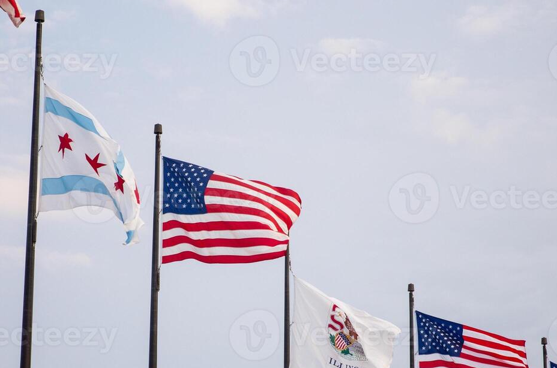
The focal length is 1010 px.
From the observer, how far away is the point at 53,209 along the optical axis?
18787 millimetres

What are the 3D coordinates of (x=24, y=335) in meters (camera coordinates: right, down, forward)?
(-4.13, 2.46, 16.44)

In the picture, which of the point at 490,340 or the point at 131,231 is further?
the point at 490,340

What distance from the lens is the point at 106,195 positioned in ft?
63.9

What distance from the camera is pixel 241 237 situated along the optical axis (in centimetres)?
2279

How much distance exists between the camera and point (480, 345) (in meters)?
29.4

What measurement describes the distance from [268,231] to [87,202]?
521 cm

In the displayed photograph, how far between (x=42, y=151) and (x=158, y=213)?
349 centimetres

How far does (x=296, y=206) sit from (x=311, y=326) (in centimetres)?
381

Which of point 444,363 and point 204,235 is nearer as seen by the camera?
point 204,235

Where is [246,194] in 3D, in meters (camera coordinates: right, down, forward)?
(-0.72, 0.24, 23.07)

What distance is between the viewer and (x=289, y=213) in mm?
24083

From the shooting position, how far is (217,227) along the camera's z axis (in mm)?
22513

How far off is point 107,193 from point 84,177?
553 millimetres

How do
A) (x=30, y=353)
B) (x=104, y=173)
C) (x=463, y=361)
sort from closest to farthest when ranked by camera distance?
(x=30, y=353), (x=104, y=173), (x=463, y=361)

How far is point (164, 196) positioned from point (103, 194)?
307 centimetres

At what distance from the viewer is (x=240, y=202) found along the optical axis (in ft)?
75.1

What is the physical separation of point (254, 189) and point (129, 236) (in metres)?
4.21

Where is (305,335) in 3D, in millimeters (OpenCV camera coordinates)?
(713, 3963, 26329)

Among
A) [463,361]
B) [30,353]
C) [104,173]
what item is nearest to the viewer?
[30,353]

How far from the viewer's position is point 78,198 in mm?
19082

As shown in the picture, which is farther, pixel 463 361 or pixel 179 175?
pixel 463 361

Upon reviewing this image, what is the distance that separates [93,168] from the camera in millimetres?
19330
